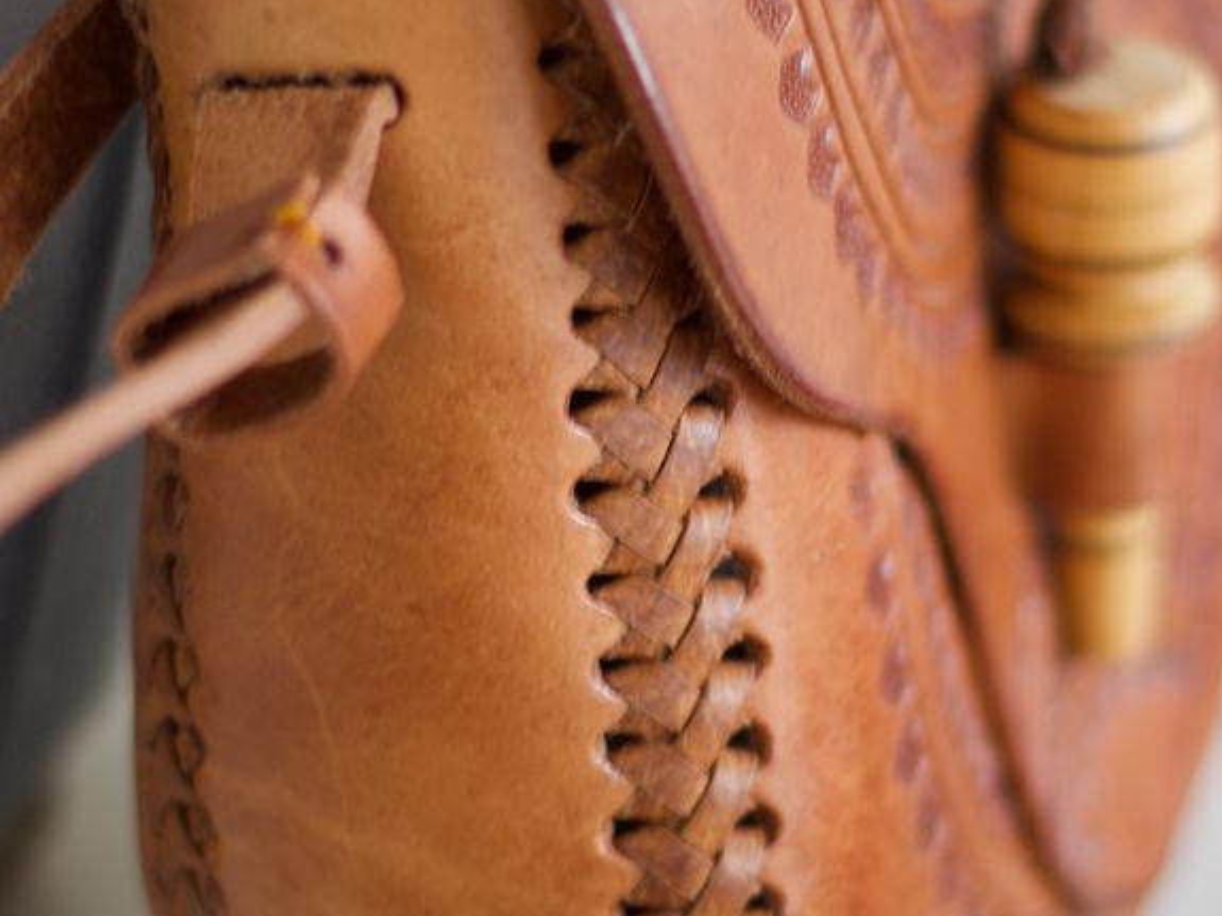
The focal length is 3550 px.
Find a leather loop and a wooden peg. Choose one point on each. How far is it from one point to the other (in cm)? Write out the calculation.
Leather loop: at (268, 239), depth ~ 26.5 cm
Wooden peg: at (1110, 313), depth ~ 35.8 cm
Gap in the image plane ~ 7.1 cm
Depth gap = 35.8 - 26.5 = 9.3 cm
Distance = sqrt(gap in the image plane**2 + depth gap**2) = sqrt(7.1**2 + 9.3**2) = 11.7 cm
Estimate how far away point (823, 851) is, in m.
0.315
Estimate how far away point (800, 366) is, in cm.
29.8
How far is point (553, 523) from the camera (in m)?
0.293
